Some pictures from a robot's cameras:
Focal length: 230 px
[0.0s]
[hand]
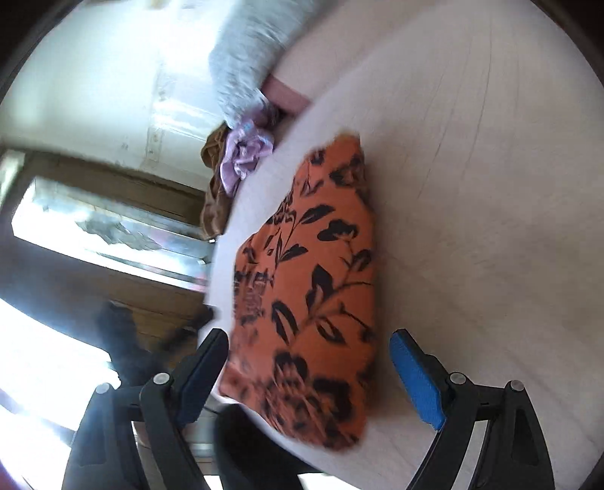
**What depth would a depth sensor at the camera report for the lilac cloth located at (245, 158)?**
Its depth is about 60.6 centimetres.

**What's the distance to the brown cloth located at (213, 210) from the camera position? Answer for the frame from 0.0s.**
Roughly 78.3 centimetres from the viewpoint.

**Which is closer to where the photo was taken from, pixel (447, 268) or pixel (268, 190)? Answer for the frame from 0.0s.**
It's pixel (447, 268).

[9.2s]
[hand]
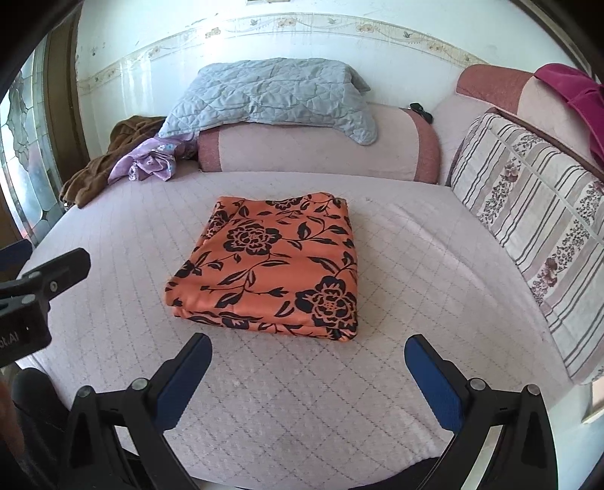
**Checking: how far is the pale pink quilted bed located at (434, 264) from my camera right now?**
Looks like 37.8 centimetres.

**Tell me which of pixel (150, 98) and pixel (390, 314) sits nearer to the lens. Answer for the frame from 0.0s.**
Should be pixel (390, 314).

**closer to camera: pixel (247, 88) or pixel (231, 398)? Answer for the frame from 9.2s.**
The closer one is pixel (231, 398).

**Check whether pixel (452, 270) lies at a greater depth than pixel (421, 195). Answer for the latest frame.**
No.

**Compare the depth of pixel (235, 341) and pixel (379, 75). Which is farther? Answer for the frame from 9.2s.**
Pixel (379, 75) is the farther one.

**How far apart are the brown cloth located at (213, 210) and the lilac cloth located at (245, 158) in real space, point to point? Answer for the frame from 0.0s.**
Approximately 26.3 centimetres.

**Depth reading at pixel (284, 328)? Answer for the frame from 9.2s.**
It's roughly 26.2 centimetres from the lens.

